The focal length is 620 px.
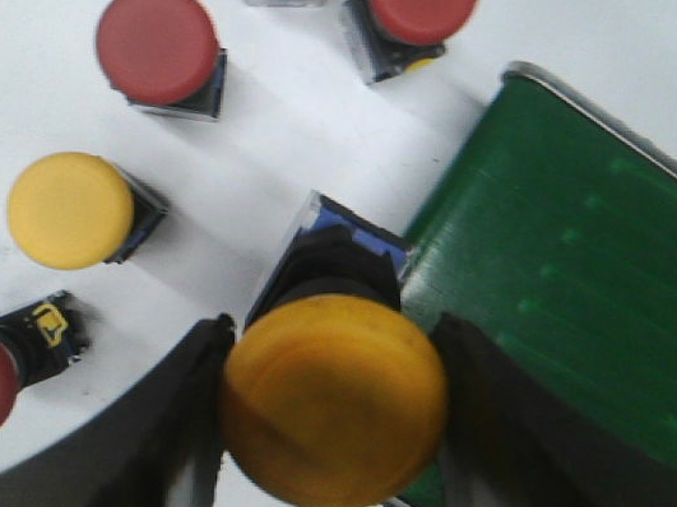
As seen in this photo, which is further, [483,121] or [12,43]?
[12,43]

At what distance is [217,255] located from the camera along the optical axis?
0.909 feet

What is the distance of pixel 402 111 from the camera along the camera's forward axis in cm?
28.3

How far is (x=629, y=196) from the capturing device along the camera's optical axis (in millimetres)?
227

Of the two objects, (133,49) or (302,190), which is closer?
(133,49)

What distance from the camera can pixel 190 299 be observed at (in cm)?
27.7

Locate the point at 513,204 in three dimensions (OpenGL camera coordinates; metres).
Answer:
(0.062, 0.017, -0.221)

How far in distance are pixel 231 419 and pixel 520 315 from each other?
0.147 metres

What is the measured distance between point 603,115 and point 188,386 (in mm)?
186

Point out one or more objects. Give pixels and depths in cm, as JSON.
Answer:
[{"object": "green belt", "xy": [574, 298], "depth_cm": 22.8}, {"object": "yellow button", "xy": [334, 400], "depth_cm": 10.2}]

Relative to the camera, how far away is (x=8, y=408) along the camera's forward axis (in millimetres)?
202

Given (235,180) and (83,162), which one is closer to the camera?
(83,162)

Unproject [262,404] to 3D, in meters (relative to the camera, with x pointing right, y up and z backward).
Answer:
(-0.012, -0.024, -0.102)

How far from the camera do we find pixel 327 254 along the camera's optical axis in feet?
0.489

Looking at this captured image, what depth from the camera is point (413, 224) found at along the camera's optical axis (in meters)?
0.226

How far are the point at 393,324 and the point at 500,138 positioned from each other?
13.3cm

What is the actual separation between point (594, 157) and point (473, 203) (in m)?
0.047

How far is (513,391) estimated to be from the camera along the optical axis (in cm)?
9.4
